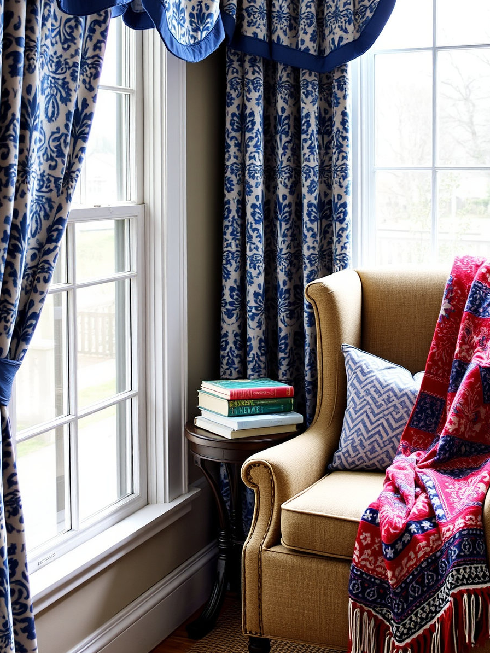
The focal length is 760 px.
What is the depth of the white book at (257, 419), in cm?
238.9
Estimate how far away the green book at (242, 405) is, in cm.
242.8
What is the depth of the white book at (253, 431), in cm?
239.3
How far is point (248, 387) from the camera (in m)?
2.457
